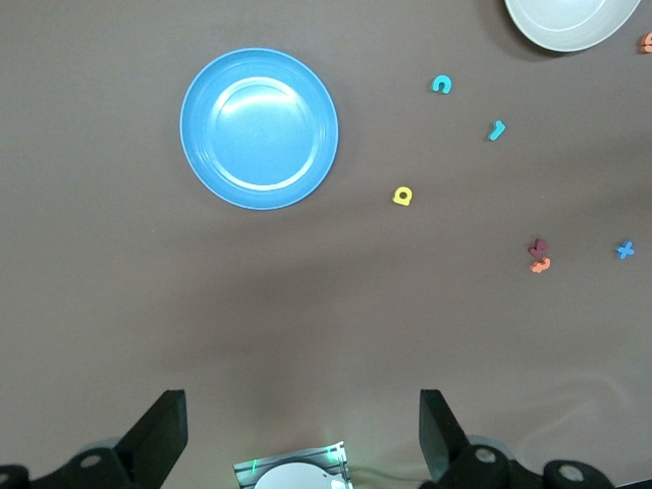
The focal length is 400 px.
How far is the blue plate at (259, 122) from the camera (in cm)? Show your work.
True span ≈ 19.7 cm
Opposite edges: (259, 48), (259, 209)
Span in pixels = 209 - 48 = 161 px
Depth = focal length * true span / span in pixels = 400 * 19.7 / 161 = 48.9 cm
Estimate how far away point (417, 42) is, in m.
0.508
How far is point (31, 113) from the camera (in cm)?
48.2
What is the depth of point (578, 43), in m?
0.515
